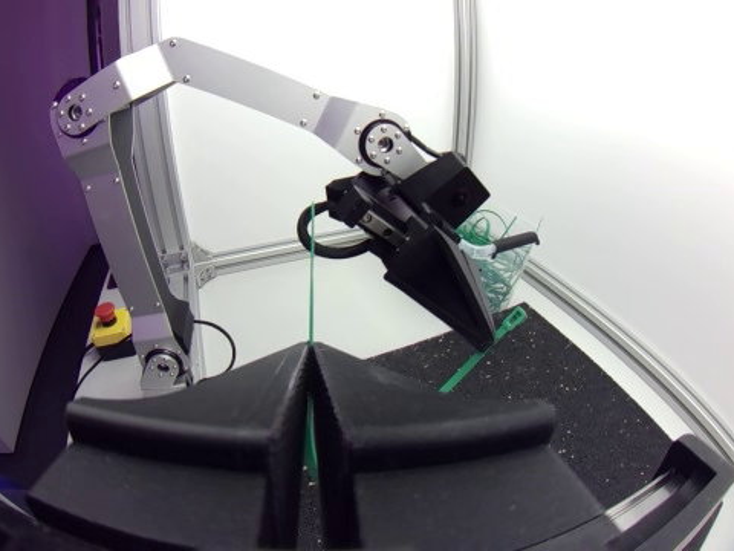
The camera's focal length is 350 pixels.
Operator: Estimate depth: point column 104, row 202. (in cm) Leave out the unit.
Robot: 25.2
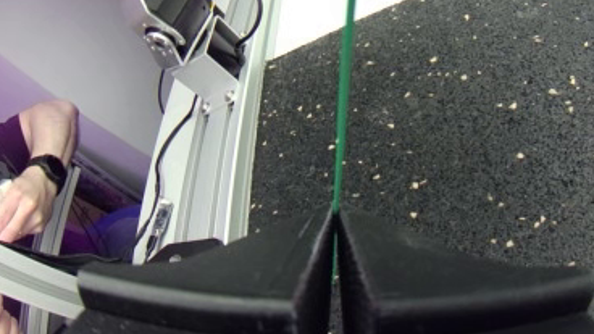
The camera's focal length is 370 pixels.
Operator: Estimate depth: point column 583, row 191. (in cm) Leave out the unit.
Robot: 17.3
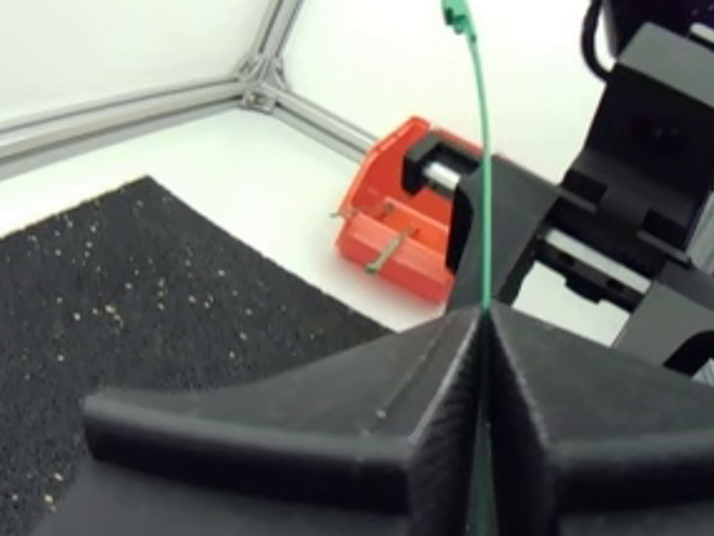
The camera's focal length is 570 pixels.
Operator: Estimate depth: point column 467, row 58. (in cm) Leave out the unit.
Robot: 76.5
